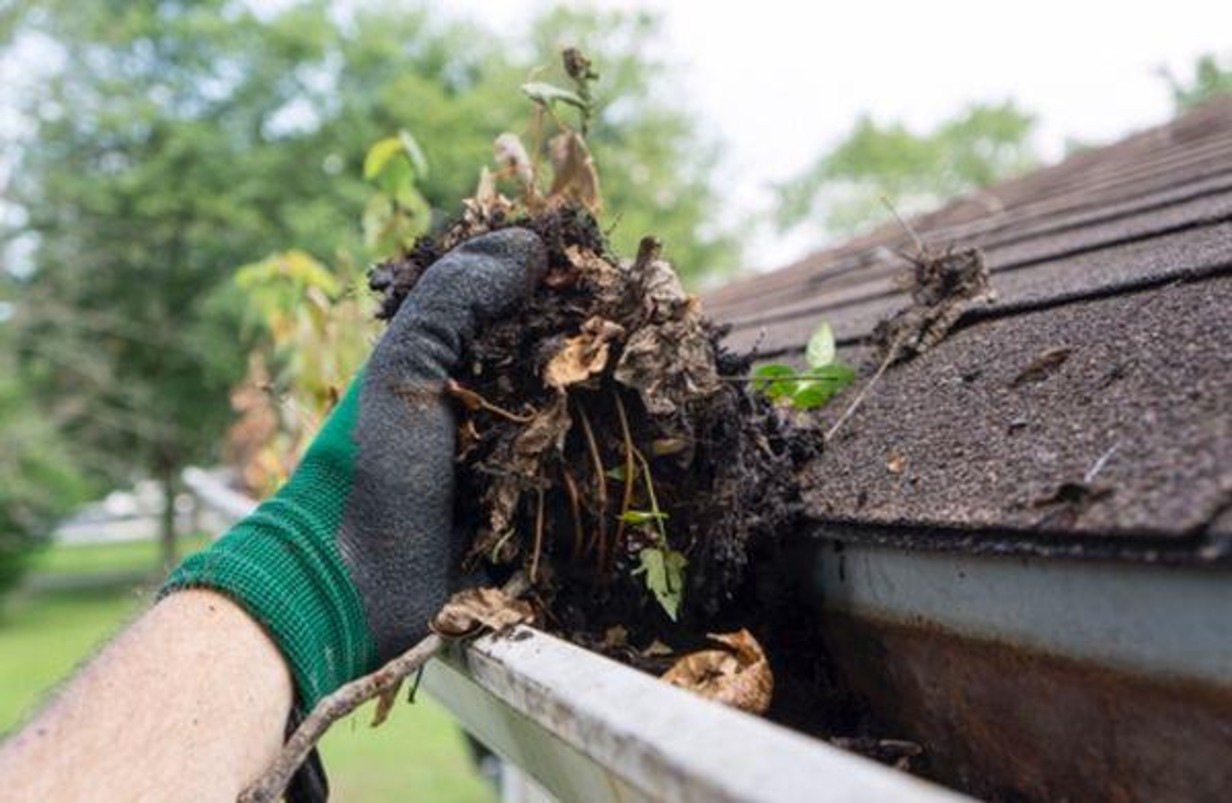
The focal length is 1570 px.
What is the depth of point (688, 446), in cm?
57.9
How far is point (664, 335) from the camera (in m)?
0.575
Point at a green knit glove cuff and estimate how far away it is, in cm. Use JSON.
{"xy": [298, 565], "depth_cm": 56.9}
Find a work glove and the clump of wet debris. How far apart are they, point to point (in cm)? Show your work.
Work glove: at (374, 487), depth ~ 58.1 cm
Clump of wet debris: at (641, 446), depth ~ 58.2 cm
Difference across the image ~ 10.0 cm
Depth difference = 58.2 - 58.1 = 0.1 cm
Straight-line distance = sqrt(difference across the image**2 + depth difference**2) = sqrt(10.0**2 + 0.1**2) = 10.0 cm
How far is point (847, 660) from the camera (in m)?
0.580
